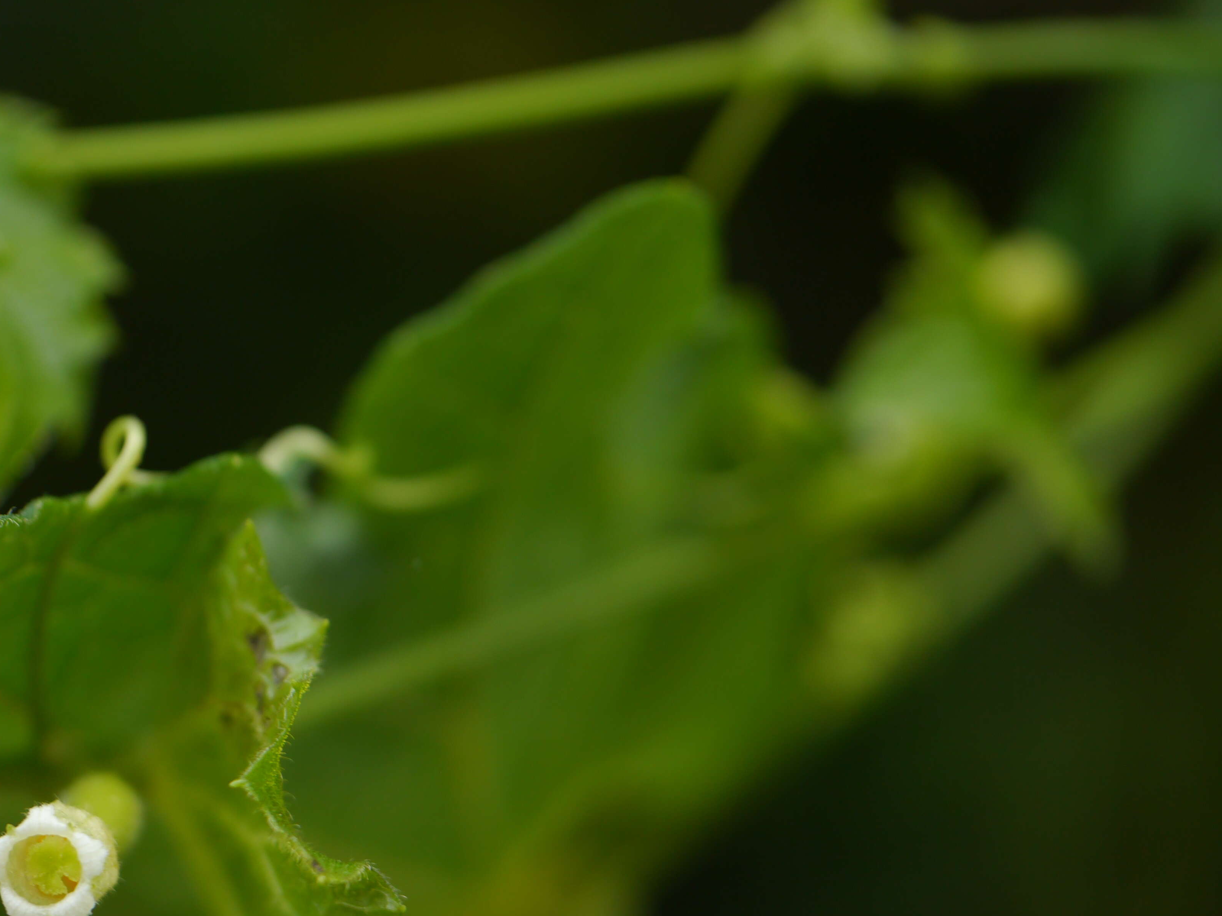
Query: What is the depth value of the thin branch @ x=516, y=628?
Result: 17.0 cm
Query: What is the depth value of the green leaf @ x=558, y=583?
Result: 17.2 cm
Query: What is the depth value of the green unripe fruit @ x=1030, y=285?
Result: 18.8 cm
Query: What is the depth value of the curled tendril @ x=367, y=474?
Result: 15.0 cm
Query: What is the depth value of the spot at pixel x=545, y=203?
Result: 25.2 cm
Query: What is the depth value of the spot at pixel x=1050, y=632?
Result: 24.7 cm
